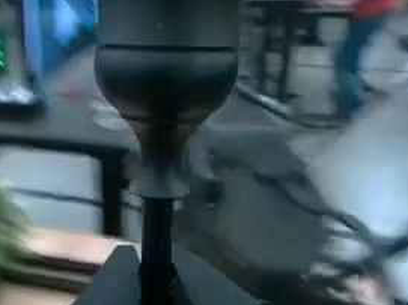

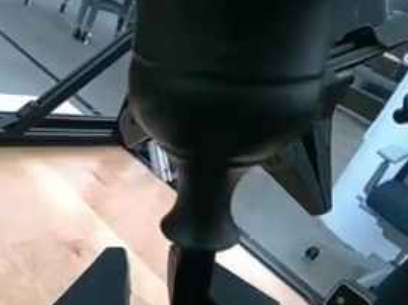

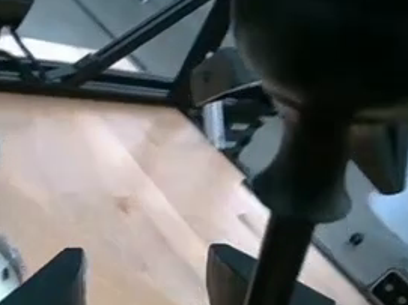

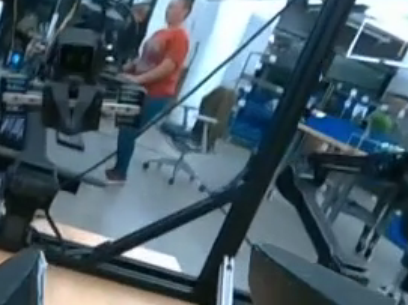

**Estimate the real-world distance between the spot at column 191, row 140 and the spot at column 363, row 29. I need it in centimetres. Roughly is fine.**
Close to 212 cm.

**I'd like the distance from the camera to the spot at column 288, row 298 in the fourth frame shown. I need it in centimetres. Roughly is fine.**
Somewhere near 9 cm.

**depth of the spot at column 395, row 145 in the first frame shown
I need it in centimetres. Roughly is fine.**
364 cm or so.

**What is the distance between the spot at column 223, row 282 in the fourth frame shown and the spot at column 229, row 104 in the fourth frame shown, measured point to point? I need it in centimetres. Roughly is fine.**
The distance is about 428 cm.

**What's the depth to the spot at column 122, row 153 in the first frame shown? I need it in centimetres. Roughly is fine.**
Approximately 105 cm.

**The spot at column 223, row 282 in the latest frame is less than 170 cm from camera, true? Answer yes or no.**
yes

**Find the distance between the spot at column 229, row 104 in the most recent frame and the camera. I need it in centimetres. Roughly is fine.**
I'd estimate 508 cm.

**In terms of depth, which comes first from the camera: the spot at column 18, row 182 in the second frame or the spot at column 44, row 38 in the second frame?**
The spot at column 18, row 182 in the second frame.

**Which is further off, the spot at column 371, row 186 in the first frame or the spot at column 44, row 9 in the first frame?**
I think the spot at column 371, row 186 in the first frame.

